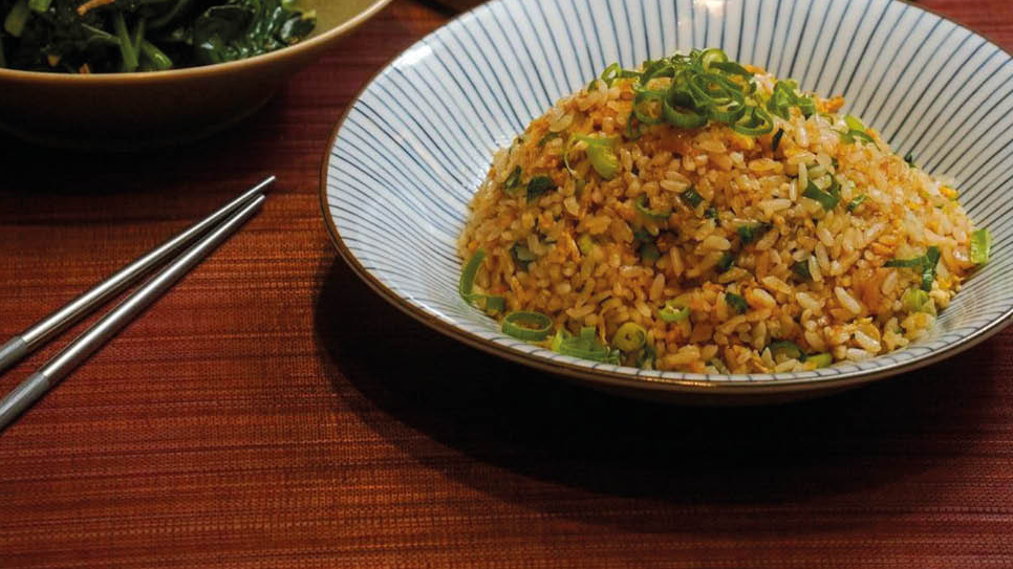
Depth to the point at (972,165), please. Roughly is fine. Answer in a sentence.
It's about 0.66 metres away.
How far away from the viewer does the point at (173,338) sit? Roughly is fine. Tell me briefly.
Maybe 0.64 metres.
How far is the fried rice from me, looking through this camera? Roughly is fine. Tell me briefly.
Looks like 0.62 metres.
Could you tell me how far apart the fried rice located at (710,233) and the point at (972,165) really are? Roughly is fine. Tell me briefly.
About 0.09 metres apart.
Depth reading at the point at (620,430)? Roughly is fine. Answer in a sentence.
It's 0.62 metres away.
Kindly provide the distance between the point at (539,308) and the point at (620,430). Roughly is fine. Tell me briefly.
approx 0.04 metres
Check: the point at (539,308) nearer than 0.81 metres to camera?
yes
